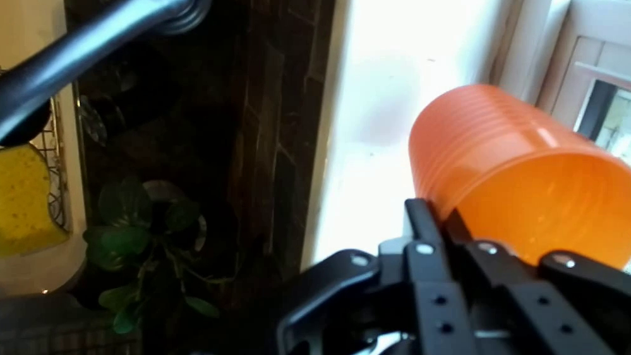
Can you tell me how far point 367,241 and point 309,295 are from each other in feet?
0.539

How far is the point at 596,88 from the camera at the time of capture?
0.216 metres

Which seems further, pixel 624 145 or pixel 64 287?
pixel 64 287

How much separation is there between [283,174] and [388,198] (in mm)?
117

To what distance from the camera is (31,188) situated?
1.660 ft

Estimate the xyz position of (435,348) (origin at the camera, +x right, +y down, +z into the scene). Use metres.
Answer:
(0.021, 0.030, 0.080)

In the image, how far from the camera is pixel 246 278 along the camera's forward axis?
1.395ft

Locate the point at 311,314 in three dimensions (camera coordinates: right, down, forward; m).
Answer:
(-0.001, 0.030, 0.100)

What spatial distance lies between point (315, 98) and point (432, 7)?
0.317 ft

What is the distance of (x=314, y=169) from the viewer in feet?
0.801

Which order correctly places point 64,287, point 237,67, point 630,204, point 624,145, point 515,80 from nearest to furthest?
point 630,204
point 515,80
point 624,145
point 237,67
point 64,287

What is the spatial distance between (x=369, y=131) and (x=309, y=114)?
73 millimetres

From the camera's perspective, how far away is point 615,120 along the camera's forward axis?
0.255 metres

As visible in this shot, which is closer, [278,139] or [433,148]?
[433,148]

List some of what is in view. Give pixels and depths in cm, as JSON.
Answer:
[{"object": "white windowsill", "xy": [371, 144], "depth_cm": 23.8}, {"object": "cup", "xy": [472, 128], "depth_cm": 16.7}]

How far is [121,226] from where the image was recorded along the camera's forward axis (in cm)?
37.3

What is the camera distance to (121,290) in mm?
423

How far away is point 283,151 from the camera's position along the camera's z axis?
352 mm
